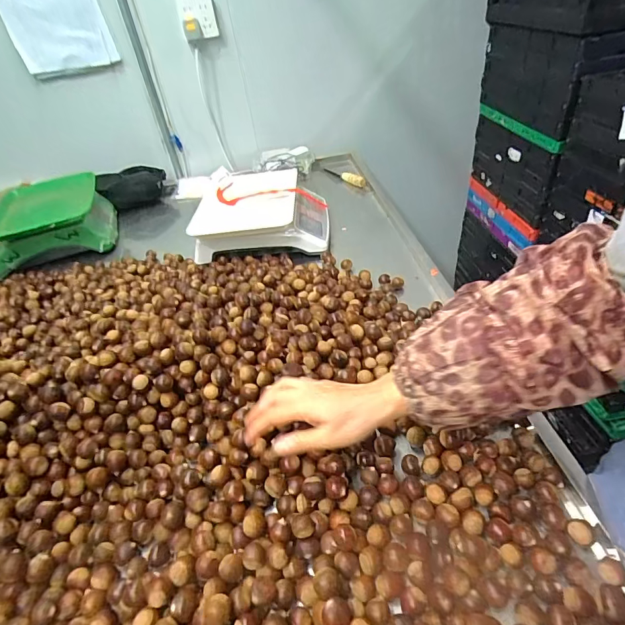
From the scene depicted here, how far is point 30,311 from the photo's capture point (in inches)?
27.55

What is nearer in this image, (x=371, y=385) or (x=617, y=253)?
(x=617, y=253)

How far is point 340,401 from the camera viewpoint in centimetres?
39.2

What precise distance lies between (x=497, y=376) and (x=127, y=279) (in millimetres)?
678

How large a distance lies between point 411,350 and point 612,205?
2.277 ft

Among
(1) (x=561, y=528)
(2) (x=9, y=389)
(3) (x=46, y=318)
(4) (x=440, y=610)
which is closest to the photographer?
(4) (x=440, y=610)

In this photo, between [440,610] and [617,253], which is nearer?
[617,253]

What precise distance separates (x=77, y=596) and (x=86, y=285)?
54.3cm

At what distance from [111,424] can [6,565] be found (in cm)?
16.2

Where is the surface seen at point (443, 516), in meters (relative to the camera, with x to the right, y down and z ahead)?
(0.130, 0.201, 0.395)

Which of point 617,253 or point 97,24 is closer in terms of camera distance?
point 617,253

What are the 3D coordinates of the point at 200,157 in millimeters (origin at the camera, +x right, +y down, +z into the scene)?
(-320, -441, 1142)

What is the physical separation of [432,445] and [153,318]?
1.440ft

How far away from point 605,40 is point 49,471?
1.182 metres

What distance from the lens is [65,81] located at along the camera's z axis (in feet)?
3.340

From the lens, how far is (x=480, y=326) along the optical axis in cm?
35.8

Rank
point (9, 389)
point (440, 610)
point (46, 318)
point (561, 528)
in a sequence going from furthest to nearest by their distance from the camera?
point (46, 318) → point (9, 389) → point (561, 528) → point (440, 610)

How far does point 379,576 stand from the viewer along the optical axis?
1.195 ft

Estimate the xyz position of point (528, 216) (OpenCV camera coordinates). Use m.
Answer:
(0.562, -0.251, 1.044)

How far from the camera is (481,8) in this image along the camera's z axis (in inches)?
43.81

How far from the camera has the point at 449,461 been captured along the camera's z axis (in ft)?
1.428

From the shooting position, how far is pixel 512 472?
0.420 meters
